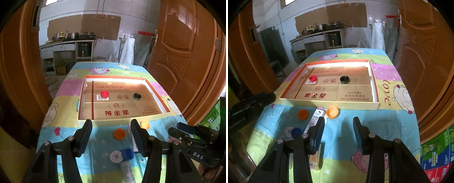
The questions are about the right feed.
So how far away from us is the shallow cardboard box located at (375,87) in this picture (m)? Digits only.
0.230
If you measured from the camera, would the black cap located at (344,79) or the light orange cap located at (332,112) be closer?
light orange cap
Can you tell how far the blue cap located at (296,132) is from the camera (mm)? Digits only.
177
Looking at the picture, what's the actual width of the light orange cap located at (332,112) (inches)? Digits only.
1.3
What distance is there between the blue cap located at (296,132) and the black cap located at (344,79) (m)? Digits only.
0.208
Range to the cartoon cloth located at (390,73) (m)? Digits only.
0.305
